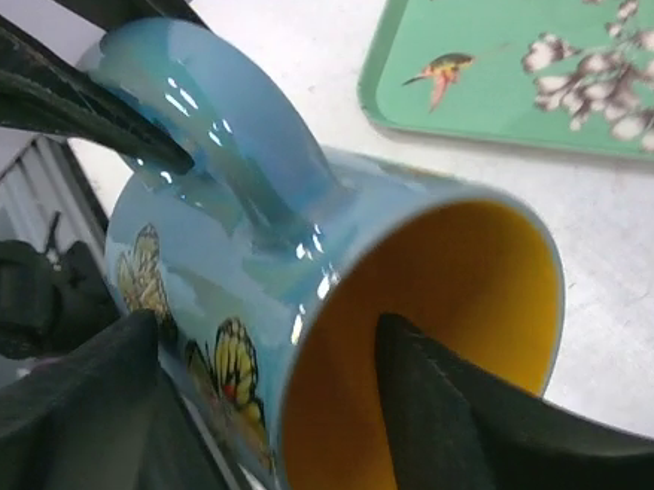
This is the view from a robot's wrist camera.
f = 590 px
Need the closer of pixel column 611, row 319 and pixel column 492, row 43 to the camera.
Answer: pixel column 611, row 319
Need the closer of pixel column 301, row 297 and pixel column 581, row 247 to the camera.
Answer: pixel column 301, row 297
Need the closer of pixel column 64, row 390 and pixel column 447, row 310 to the camera.
Answer: pixel column 64, row 390
How much distance separates the camera from pixel column 638, row 395?
Answer: roughly 35.6 centimetres
